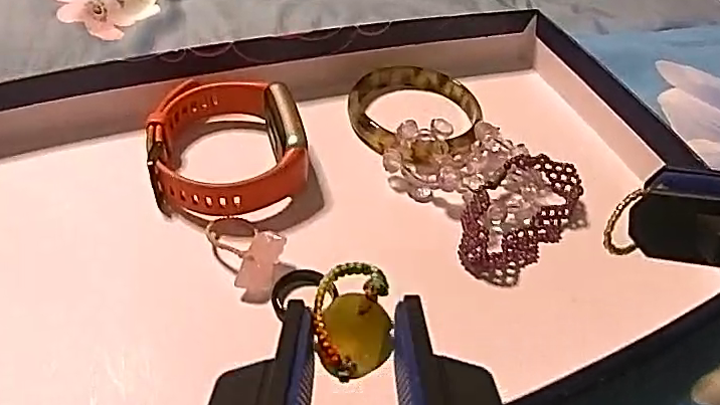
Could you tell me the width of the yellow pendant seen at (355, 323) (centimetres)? approximately 1.2 cm
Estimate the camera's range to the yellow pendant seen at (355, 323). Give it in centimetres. approximately 12.0 cm
